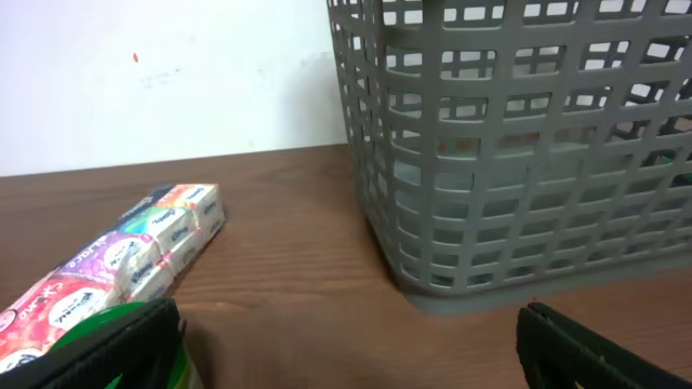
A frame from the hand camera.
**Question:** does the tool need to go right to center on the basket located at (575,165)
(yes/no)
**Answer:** Yes.

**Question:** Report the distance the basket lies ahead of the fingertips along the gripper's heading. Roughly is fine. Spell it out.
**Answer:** Thirteen centimetres.

